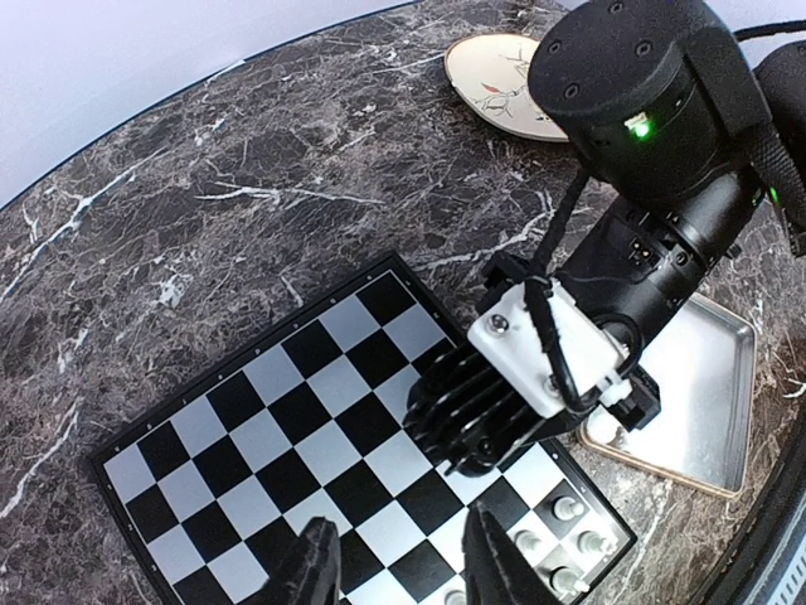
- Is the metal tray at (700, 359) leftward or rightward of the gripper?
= right
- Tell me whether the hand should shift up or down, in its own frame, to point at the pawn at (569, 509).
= down
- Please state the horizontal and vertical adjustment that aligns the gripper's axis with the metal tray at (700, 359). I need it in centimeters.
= right by 26.9, then down by 8.5
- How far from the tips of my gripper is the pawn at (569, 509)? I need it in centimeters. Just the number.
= 20.1
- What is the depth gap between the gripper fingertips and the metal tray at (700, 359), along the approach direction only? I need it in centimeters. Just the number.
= 20.5
